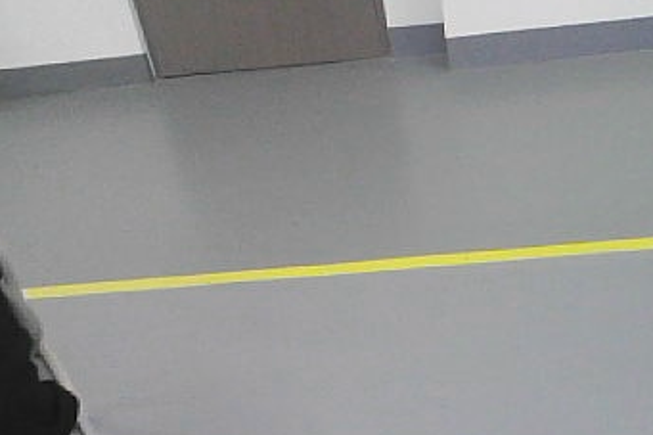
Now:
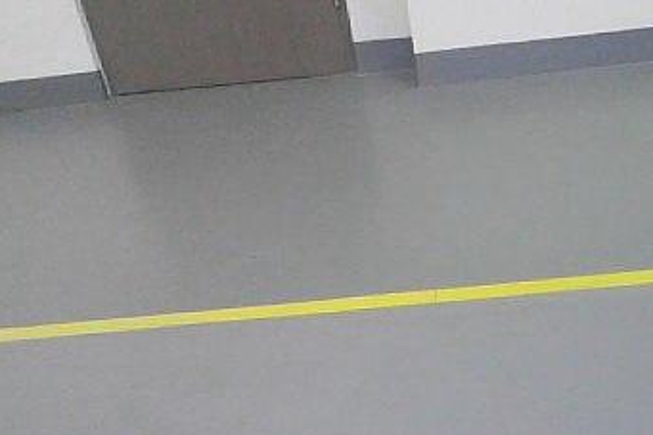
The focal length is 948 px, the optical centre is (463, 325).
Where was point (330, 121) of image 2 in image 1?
[365, 102]
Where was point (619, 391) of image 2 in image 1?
[637, 341]
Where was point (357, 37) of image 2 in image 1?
[391, 23]
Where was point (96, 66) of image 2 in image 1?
[143, 49]
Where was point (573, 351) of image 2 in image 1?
[595, 307]
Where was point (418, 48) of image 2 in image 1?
[449, 34]
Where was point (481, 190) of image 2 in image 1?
[510, 165]
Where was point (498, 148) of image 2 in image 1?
[526, 127]
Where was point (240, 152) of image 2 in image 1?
[280, 130]
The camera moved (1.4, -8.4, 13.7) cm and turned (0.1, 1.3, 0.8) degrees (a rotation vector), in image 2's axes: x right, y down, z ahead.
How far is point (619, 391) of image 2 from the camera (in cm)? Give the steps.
Match in image 1: (637, 341)
Lens distortion: small
With the camera's turn undone = (637, 341) rotated by (-0.1, -1.3, -0.8) degrees = (615, 340)
Disparity in y = 340 − 391 = -51 px
Pixels from centre = 340 − 325 = 15 px
Depth = (focal length × move down − pixels from centre × move ahead) / disparity = (948 × (-8.4) − 15 × 13.7) / (-51) = (-7963.2 − 205.5) / (-51) = -8168.7 / (-51) = 160.2 cm
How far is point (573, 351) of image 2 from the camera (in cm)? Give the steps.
Match in image 1: (595, 307)
Lens distortion: small
With the camera's turn undone = (595, 307) rotated by (-0.1, -1.3, -0.8) degrees = (573, 307)
Disparity in y = 307 − 351 = -44 px
Pixels from centre = 307 − 325 = -18 px
Depth = (focal length × move down − pixels from centre × move ahead) / disparity = (948 × (-8.4) − (-18) × 13.7) / (-44) = (-7963.2 − (-246.6)) / (-44) = -7716.6 / (-44) = 175.4 cm
